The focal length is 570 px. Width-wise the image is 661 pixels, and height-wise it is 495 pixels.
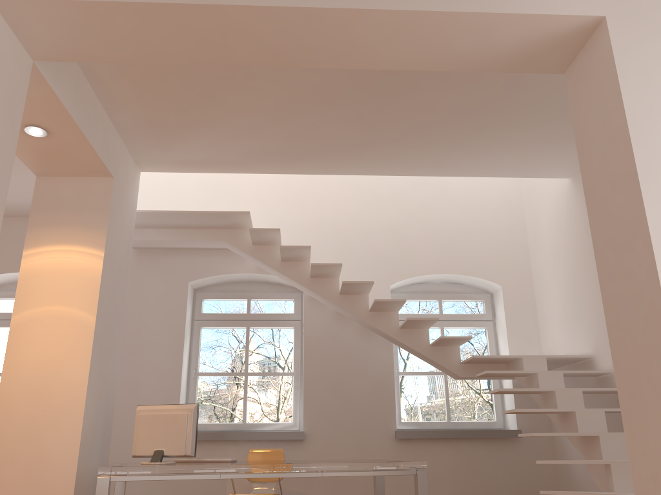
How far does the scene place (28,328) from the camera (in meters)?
4.33

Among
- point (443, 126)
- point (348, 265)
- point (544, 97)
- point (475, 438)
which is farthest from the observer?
point (348, 265)

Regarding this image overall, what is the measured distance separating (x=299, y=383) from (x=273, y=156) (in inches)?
106

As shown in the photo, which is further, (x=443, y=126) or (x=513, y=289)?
(x=513, y=289)

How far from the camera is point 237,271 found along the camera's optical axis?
6542 millimetres

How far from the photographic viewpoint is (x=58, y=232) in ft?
15.0

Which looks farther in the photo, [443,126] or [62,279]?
[443,126]

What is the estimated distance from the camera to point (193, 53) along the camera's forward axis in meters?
3.27

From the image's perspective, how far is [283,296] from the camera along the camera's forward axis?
681 centimetres

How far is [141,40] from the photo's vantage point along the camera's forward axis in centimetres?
316

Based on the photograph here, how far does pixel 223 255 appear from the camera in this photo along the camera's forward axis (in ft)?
21.6

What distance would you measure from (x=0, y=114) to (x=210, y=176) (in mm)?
3952

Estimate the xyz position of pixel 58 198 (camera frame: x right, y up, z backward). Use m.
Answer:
(-2.22, 0.40, -4.68)

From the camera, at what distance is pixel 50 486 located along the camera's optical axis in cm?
398

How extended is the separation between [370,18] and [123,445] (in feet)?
16.1

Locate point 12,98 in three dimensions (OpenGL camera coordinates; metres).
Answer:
(-1.71, 0.81, -3.09)

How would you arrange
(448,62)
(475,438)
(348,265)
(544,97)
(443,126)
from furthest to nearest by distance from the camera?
1. (348,265)
2. (475,438)
3. (443,126)
4. (544,97)
5. (448,62)

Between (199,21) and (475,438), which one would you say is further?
(475,438)

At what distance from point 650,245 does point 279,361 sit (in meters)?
6.33

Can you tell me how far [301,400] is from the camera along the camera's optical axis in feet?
21.2

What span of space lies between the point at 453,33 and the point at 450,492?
465 cm

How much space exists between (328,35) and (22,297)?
3092mm

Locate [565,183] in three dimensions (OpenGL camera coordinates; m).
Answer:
(2.42, 0.66, -5.89)
